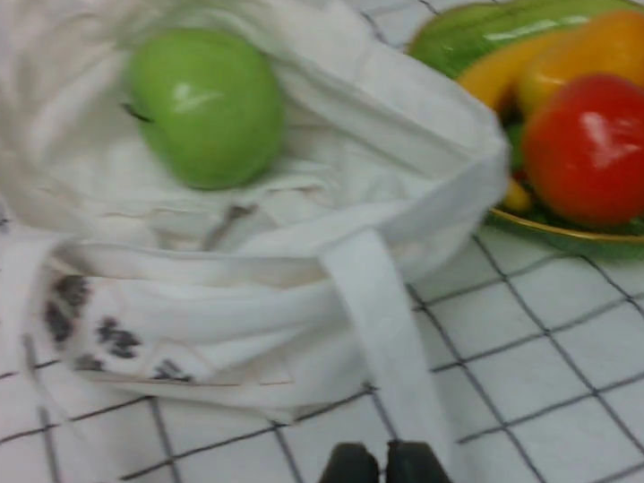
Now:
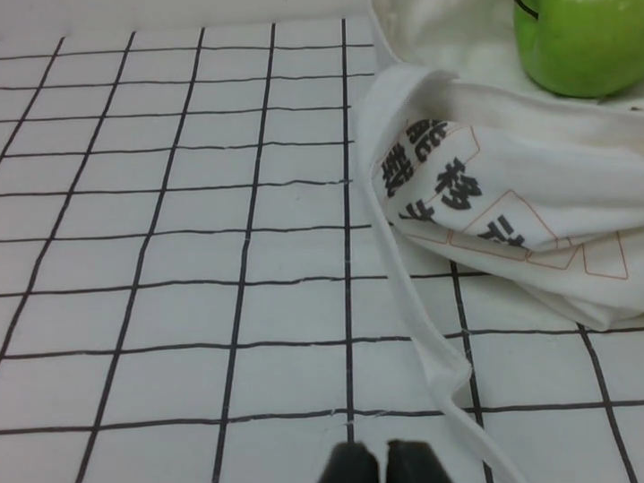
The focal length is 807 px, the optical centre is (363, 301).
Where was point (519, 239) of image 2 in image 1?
[188, 377]
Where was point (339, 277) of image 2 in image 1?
[36, 429]
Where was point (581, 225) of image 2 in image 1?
[236, 354]
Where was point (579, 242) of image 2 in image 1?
[243, 363]
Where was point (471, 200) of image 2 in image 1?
[134, 349]
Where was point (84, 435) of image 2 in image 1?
out of view
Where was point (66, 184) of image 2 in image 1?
out of view
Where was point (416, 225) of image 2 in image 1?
[94, 373]
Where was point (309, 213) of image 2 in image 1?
out of view
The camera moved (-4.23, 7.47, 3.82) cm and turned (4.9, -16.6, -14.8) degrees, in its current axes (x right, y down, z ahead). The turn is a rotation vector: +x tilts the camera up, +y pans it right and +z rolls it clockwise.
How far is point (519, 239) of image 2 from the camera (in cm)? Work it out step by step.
Same point in image 1: (188, 377)
Lens distortion: small
Corrected for the turn = (188, 377) rotated by (-4.9, 16.6, 14.8) degrees = (399, 428)
Disparity in y = 428 − 239 = 189 px
Pixels from centre = 428 − 301 = 127 px
Depth = (focal length × move down − pixels from centre × move ahead) / disparity = (807 × 7.47 − 127 × 3.82) / 189 = (6028.29 − 485.14) / 189 = 5543.15 / 189 = 29.3 cm
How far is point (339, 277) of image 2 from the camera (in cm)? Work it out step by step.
Same point in image 1: (36, 429)
Lens distortion: small
Corrected for the turn = (36, 429) rotated by (-4.9, 16.6, 14.8) degrees = (253, 434)
Disparity in y = 434 − 277 = 157 px
Pixels from centre = 434 − 301 = 133 px
Depth = (focal length × move down − pixels from centre × move ahead) / disparity = (807 × 7.47 − 133 × 3.82) / 157 = (6028.29 − 508.06) / 157 = 5520.23 / 157 = 35.2 cm
